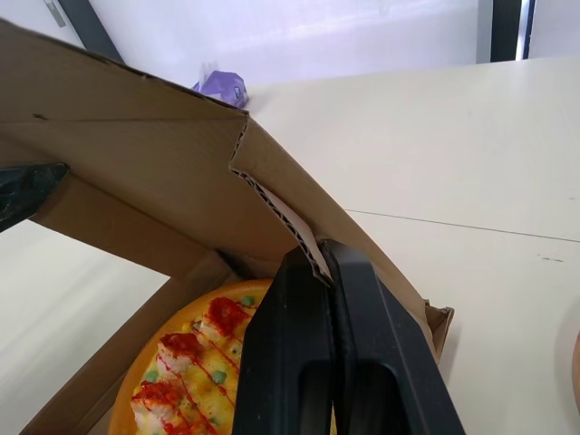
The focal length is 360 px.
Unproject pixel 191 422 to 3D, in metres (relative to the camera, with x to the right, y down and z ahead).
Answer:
(-0.061, 0.125, 0.217)

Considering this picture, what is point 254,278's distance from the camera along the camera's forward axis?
0.952 ft

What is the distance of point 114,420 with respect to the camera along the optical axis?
0.229m

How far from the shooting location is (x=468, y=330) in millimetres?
219

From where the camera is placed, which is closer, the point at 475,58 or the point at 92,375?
the point at 92,375

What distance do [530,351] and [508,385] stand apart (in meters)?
0.026

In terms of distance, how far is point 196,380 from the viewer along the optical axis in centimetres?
23.5

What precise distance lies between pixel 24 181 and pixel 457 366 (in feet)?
0.864

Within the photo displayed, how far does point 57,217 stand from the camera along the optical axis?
212mm

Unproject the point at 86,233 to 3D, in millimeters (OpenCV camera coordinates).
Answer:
(-132, 9, 228)

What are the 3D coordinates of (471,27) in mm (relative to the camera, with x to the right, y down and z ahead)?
(325, -344, 629)

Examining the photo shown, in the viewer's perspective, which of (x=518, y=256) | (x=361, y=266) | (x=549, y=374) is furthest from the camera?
(x=518, y=256)

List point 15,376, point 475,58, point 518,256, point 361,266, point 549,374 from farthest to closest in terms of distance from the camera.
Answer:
point 475,58 > point 15,376 > point 518,256 > point 549,374 > point 361,266

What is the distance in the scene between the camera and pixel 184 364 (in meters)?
0.242

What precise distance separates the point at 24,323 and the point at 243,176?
0.432m

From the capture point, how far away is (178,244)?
281 millimetres

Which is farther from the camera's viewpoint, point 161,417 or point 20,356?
point 20,356

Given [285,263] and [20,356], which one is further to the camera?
[20,356]

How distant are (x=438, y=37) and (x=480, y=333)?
62.2 centimetres

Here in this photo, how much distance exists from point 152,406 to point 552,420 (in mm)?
227

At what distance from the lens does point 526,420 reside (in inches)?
7.17

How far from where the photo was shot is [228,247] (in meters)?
0.266

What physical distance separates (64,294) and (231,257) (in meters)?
0.241
